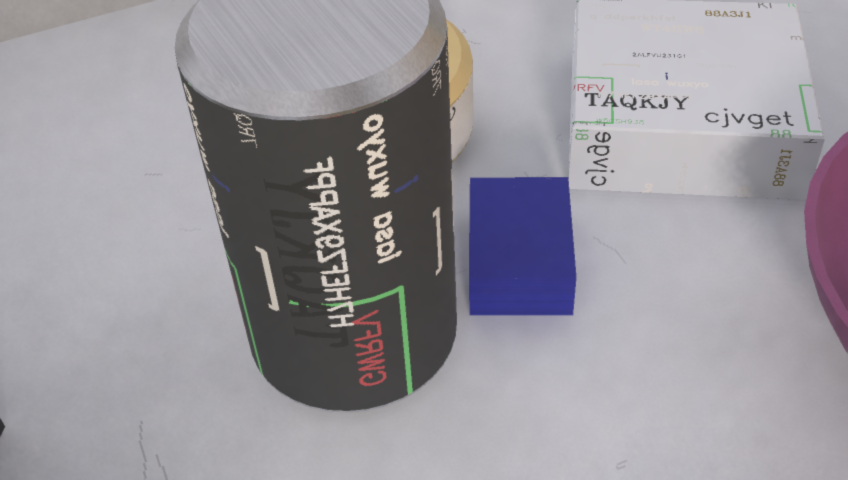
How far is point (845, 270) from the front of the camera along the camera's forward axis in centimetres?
32.9

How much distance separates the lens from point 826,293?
0.29 m

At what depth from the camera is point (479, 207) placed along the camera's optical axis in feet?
1.18

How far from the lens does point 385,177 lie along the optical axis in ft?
0.85

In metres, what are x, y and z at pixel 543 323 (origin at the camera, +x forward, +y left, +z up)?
(0.347, -0.038, -0.027)

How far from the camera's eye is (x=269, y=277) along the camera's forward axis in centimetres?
28.4

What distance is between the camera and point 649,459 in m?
0.31

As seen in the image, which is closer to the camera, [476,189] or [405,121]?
[405,121]

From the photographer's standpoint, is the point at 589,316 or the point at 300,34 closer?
the point at 300,34

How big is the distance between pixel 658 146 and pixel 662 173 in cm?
1.3

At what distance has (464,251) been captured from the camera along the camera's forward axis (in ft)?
1.22

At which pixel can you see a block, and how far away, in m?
(521,246), 0.345 m

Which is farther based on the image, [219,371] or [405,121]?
[219,371]

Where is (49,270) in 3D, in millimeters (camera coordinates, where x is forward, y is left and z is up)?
(373, 129, -11)

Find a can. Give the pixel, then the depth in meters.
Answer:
(330, 187), 0.255 meters

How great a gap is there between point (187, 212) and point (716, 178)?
7.41 inches

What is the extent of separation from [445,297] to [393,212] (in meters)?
0.05

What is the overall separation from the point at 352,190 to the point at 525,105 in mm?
180

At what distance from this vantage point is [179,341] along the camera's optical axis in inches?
13.72
